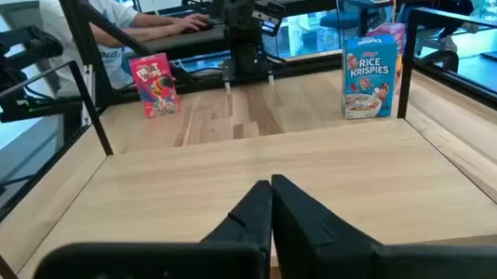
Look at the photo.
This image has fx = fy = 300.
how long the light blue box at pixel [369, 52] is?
5.0 inches
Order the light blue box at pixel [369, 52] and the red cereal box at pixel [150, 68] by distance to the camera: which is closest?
The light blue box
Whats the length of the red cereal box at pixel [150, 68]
4.9 inches
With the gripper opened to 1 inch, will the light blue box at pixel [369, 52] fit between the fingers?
No
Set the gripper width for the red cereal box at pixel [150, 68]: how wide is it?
2.9 inches
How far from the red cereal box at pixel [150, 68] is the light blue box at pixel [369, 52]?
16.0 inches
